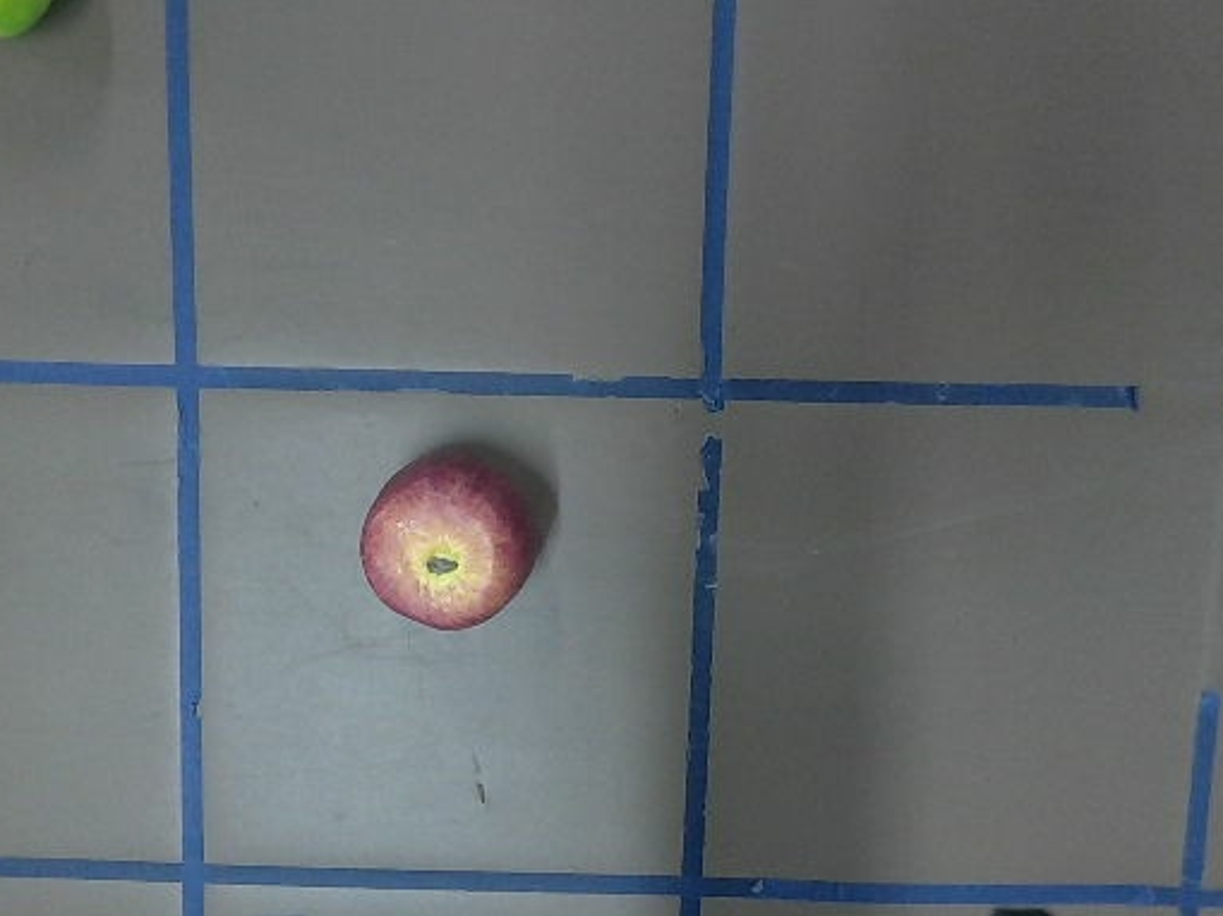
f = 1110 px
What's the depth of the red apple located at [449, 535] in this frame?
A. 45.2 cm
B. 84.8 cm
A
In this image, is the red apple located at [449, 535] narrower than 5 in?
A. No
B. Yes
B
